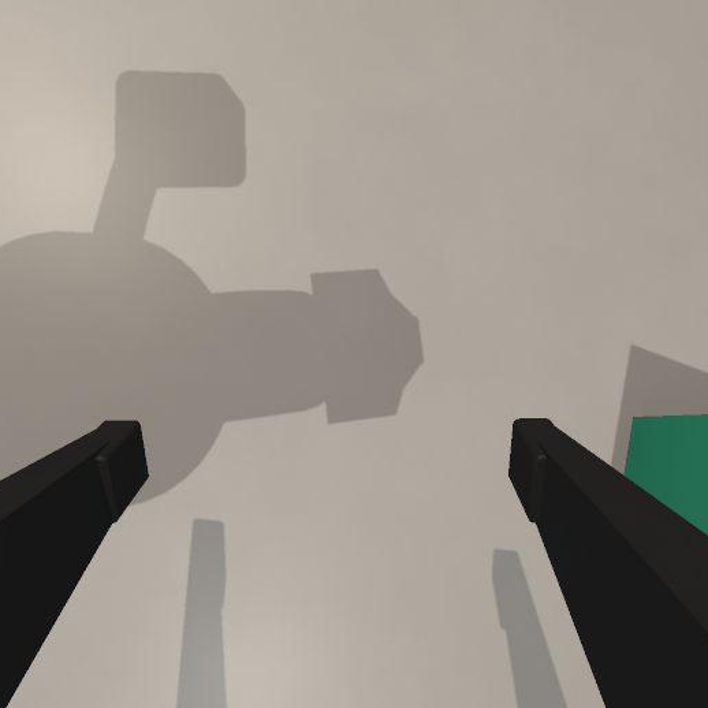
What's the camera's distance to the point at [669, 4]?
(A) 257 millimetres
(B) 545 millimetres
(A) 257 millimetres
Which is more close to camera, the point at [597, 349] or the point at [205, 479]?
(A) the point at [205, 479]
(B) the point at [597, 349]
(A) the point at [205, 479]
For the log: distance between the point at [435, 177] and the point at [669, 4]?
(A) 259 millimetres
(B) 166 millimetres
(B) 166 millimetres
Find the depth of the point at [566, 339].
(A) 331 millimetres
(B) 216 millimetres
(B) 216 millimetres
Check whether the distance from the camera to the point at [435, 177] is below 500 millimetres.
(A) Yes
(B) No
(A) Yes
